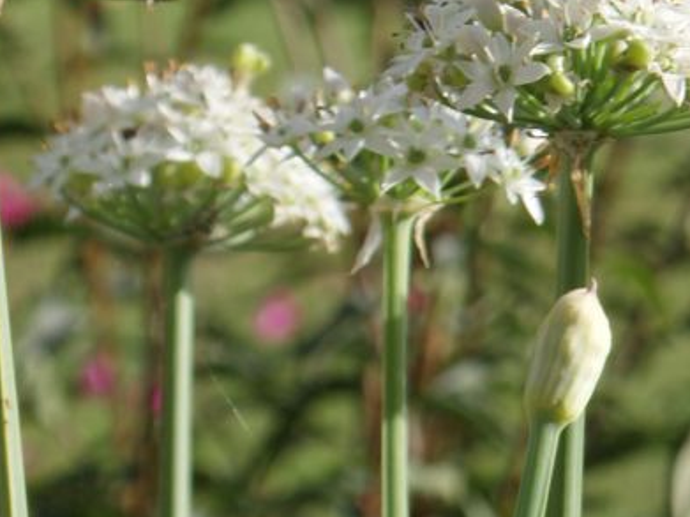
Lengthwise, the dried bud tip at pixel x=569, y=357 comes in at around 1.5 centimeters.
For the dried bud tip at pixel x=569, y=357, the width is 0.8 centimeters.
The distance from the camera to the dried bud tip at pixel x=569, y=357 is 38.5 centimeters.
